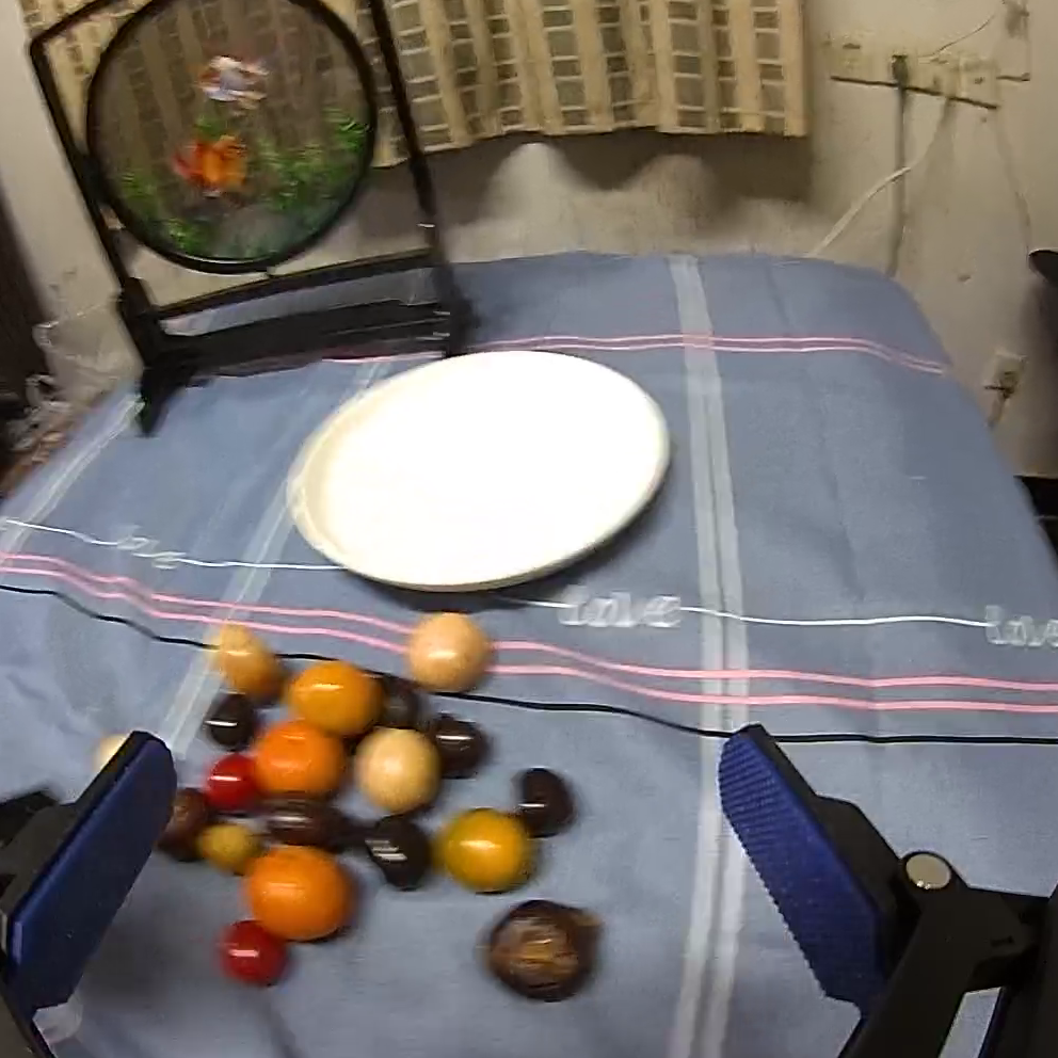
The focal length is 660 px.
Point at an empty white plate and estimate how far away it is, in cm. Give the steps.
Location: (481, 470)
Endpoints: (291, 510), (669, 434)
Apparent size = √((669 − 291)² + (510 − 434)²) = 386 px
Actual size ≈ 25.7 cm
Distance = focal length × actual size ÷ apparent size = 660 × 25.7 ÷ 386 = 43.9 cm
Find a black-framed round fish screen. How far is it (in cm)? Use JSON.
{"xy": [230, 118], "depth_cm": 46.9}
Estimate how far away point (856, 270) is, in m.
0.57
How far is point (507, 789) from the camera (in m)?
0.30
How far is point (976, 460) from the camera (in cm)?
35.7
